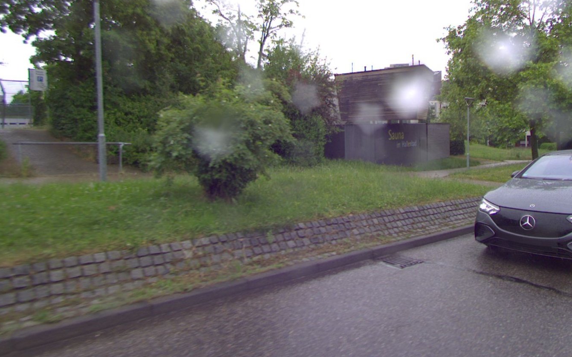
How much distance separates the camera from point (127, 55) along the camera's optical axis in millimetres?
18665

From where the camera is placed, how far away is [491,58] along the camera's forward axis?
26.5 meters

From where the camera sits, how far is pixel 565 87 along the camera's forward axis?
20721 mm

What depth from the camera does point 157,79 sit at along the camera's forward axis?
1692 centimetres

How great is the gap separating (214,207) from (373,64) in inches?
1225

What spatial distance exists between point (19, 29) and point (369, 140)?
795 inches

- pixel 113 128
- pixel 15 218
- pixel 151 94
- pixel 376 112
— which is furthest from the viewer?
pixel 376 112

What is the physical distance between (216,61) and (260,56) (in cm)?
597

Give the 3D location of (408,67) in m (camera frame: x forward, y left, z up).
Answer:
(28.35, -8.56, 7.42)

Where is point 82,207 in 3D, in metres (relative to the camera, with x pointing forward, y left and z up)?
(5.43, 2.45, -0.33)

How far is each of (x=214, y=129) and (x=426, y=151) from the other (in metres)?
33.0

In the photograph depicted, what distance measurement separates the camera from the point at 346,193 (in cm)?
744

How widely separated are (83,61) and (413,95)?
2029 centimetres

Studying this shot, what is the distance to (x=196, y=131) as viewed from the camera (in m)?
6.07

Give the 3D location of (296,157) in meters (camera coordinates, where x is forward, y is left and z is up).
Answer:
(19.77, -0.49, 0.96)

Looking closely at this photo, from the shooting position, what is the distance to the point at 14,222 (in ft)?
15.7

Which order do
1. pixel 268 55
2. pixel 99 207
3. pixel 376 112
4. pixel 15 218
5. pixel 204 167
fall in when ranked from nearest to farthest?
pixel 15 218 < pixel 99 207 < pixel 204 167 < pixel 268 55 < pixel 376 112

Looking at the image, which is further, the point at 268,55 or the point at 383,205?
the point at 268,55

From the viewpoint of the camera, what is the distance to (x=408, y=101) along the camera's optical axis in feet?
94.1

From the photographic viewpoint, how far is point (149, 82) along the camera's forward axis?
16.7 m

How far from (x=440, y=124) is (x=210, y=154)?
35.5m

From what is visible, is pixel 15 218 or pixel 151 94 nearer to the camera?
pixel 15 218
